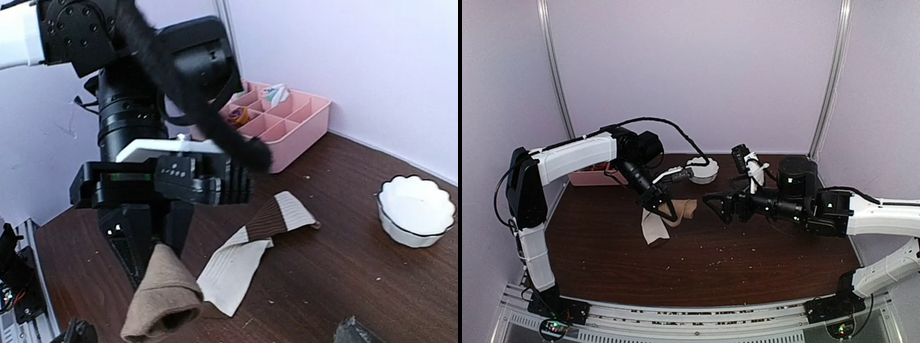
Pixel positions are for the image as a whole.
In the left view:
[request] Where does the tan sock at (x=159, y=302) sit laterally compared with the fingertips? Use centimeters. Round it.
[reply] left 3 cm
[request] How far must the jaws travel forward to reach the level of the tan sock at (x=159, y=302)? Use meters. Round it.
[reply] 0.04 m
